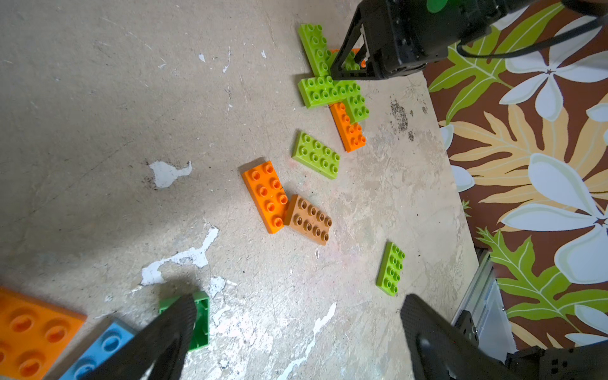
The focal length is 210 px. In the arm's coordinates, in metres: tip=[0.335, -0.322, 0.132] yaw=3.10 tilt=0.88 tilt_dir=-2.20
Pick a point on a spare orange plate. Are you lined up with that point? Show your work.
Spare orange plate: pixel (267, 197)
Spot straight below the gripper: (227, 274)
Offset right in the image ≈ 0.030 m
Offset up in the image ≈ 0.065 m
Image right, in the arm's axes = (cos(yaw), sin(yaw)) = (cos(3.10), sin(3.10)) = (-0.999, 0.042)
Image up, in the arm's axes = (-sin(yaw), cos(yaw)) = (-0.042, -0.999)
Move = offset right × image right + offset up × image up = 0.030 × (-0.999, 0.042) + 0.065 × (-0.042, -0.999) = (-0.033, -0.064) m
Goal = tip + move = (0.335, -0.322) + (-0.033, -0.064) = (0.302, -0.386) m
Distance to move = √((-0.033)² + (-0.064)²) = 0.072 m
Lined up (within 0.02 m)? 0.072 ≥ 0.02, so no
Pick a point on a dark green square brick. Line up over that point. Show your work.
Dark green square brick: pixel (202, 325)
Spot straight below the gripper: (227, 274)
Offset right in the image ≈ -0.022 m
Offset up in the image ≈ -0.030 m
Image right, in the arm's axes = (cos(yaw), sin(yaw)) = (cos(3.10), sin(3.10)) = (-0.999, 0.042)
Image up, in the arm's axes = (-sin(yaw), cos(yaw)) = (-0.042, -0.999)
Move = offset right × image right + offset up × image up = -0.022 × (-0.999, 0.042) + (-0.030) × (-0.042, -0.999) = (0.023, 0.029) m
Goal = tip + move = (0.335, -0.322) + (0.023, 0.029) = (0.358, -0.293) m
Distance to move = √(0.023² + 0.029²) = 0.037 m
Lined up before moving (within 0.02 m)? 0.037 ≥ 0.02, so no
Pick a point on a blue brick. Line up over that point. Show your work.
Blue brick: pixel (98, 345)
Spot straight below the gripper: (227, 274)
Offset right in the image ≈ -0.080 m
Offset up in the image ≈ -0.032 m
Image right, in the arm's axes = (cos(yaw), sin(yaw)) = (cos(3.10), sin(3.10)) = (-0.999, 0.042)
Image up, in the arm's axes = (-sin(yaw), cos(yaw)) = (-0.042, -0.999)
Move = offset right × image right + offset up × image up = -0.080 × (-0.999, 0.042) + (-0.032) × (-0.042, -0.999) = (0.081, 0.029) m
Goal = tip + move = (0.335, -0.322) + (0.081, 0.029) = (0.416, -0.293) m
Distance to move = √(0.081² + 0.029²) = 0.086 m
Lined up before moving (within 0.02 m)? 0.086 ≥ 0.02, so no
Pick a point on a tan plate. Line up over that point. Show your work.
Tan plate: pixel (309, 218)
Spot straight below the gripper: (227, 274)
Offset right in the image ≈ 0.076 m
Offset up in the image ≈ 0.048 m
Image right, in the arm's axes = (cos(yaw), sin(yaw)) = (cos(3.10), sin(3.10)) = (-0.999, 0.042)
Image up, in the arm's axes = (-sin(yaw), cos(yaw)) = (-0.042, -0.999)
Move = offset right × image right + offset up × image up = 0.076 × (-0.999, 0.042) + 0.048 × (-0.042, -0.999) = (-0.078, -0.045) m
Goal = tip + move = (0.335, -0.322) + (-0.078, -0.045) = (0.257, -0.367) m
Distance to move = √((-0.078)² + (-0.045)²) = 0.090 m
Lined up before moving (within 0.02 m)? 0.090 ≥ 0.02, so no
